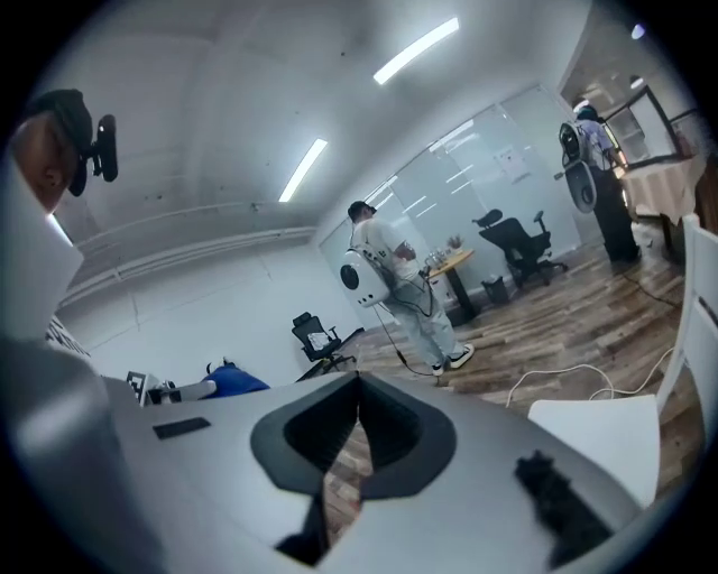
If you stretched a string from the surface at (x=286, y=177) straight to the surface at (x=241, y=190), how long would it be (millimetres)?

911 mm

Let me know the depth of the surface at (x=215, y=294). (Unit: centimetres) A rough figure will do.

235 cm

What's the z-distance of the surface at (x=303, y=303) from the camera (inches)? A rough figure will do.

131 in

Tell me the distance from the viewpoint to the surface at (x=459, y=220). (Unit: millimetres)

2189 mm

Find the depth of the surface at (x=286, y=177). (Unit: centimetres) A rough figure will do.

286 cm

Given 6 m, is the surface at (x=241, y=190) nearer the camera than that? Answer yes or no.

yes

